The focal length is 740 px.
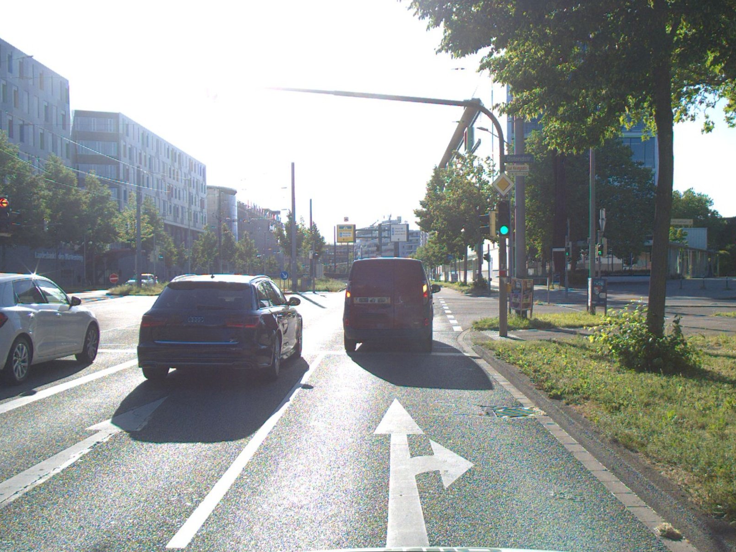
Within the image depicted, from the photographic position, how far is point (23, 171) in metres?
67.9

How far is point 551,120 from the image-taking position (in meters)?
11.5

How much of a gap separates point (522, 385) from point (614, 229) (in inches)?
2328

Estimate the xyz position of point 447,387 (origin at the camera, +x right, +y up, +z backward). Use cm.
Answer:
(108, -144, -1003)

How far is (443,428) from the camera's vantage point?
7.38 metres

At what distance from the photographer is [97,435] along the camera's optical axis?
23.3 feet

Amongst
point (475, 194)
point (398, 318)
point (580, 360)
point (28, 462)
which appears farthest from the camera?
point (475, 194)

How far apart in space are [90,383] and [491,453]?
6121 millimetres

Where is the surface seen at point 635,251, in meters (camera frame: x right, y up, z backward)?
(24.13, 2.06, -65.92)

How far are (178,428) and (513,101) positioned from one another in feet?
28.7

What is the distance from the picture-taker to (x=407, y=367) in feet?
39.4

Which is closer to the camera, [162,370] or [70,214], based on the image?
[162,370]

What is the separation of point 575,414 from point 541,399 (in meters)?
1.41

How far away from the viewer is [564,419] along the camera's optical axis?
762 cm

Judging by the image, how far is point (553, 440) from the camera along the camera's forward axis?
6956 mm

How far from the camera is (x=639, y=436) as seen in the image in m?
6.14

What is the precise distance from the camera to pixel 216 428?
7.48m

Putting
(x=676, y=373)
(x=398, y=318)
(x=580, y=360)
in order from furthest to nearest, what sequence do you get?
1. (x=398, y=318)
2. (x=580, y=360)
3. (x=676, y=373)

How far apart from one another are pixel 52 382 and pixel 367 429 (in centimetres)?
517

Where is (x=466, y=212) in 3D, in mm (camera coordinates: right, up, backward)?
(7606, 4695, -57015)

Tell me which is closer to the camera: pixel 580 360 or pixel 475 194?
pixel 580 360

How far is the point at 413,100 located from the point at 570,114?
591cm

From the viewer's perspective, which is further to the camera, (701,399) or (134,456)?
(701,399)
